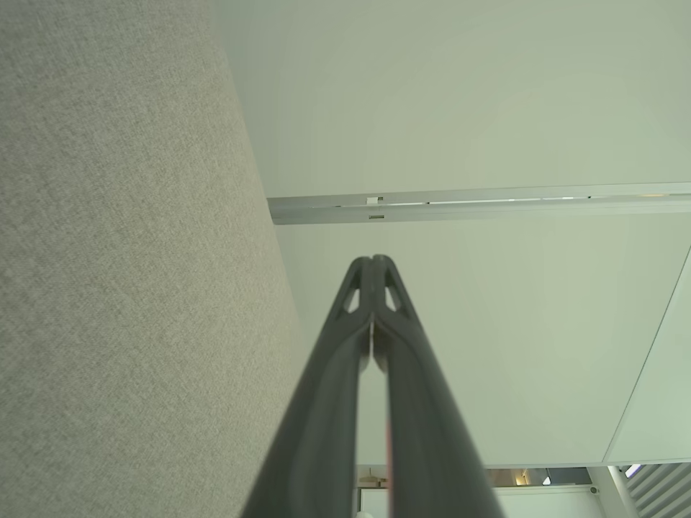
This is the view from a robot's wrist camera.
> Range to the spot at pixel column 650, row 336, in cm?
82.6 centimeters
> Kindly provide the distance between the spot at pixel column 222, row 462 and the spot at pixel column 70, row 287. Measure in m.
0.203 meters
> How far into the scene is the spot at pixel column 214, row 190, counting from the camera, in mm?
287 millimeters
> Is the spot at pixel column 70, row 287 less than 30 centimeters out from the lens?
yes
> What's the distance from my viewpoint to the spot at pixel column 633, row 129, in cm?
58.4 centimeters
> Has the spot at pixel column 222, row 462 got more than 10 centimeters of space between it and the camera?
yes
